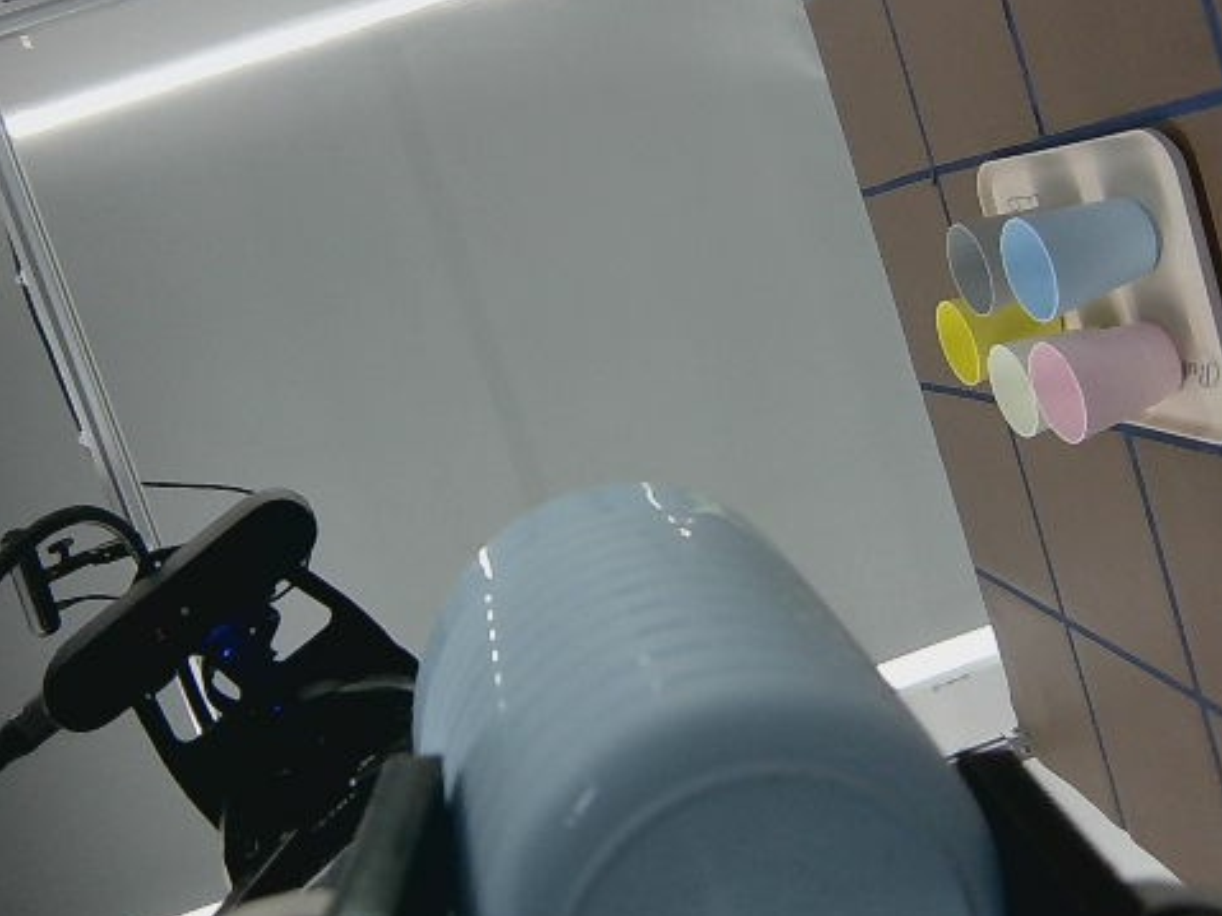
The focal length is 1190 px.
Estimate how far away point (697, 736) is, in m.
0.122
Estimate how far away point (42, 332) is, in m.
1.328
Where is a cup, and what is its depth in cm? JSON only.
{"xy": [1072, 253], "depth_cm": 80.2}
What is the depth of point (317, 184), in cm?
246.9
